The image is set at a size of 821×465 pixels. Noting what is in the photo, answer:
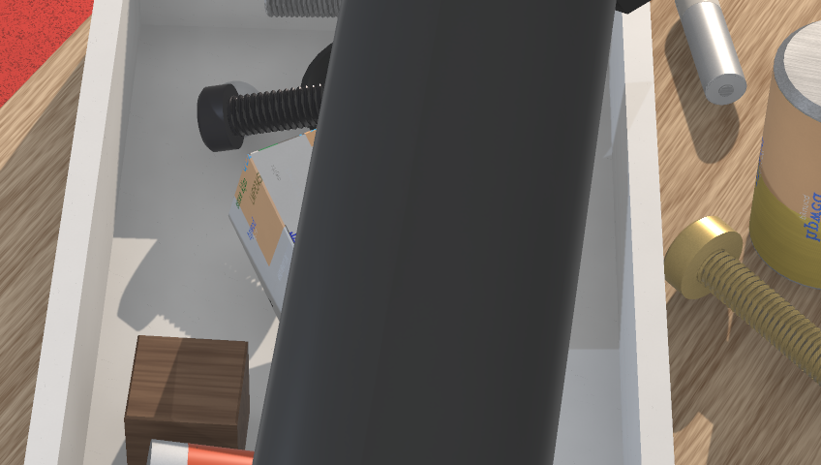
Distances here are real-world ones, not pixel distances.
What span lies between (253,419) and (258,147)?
17.2 cm

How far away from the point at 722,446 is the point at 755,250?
0.118 m

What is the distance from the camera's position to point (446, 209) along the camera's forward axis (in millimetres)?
589

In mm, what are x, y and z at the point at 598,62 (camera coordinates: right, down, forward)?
(41, -37, 631)

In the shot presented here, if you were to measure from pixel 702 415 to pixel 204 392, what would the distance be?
225 mm

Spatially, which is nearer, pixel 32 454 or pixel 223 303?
pixel 32 454

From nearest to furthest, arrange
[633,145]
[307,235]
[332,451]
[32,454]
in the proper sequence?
[332,451], [307,235], [32,454], [633,145]

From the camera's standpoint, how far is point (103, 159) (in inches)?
50.69

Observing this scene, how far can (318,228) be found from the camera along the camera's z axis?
0.600m

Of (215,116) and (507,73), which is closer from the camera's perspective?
(507,73)

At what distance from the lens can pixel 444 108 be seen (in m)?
0.600

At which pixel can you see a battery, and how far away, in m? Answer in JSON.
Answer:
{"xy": [712, 50], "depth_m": 1.418}

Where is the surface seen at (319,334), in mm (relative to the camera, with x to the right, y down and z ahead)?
(-18, 21, 582)

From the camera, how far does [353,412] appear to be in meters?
0.568

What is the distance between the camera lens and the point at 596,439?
4.146 ft

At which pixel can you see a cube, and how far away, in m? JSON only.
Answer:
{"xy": [187, 394], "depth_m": 1.213}

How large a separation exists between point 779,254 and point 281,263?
0.778 feet

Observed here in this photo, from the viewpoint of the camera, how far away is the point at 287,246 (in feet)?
4.054

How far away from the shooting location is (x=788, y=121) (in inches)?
50.20
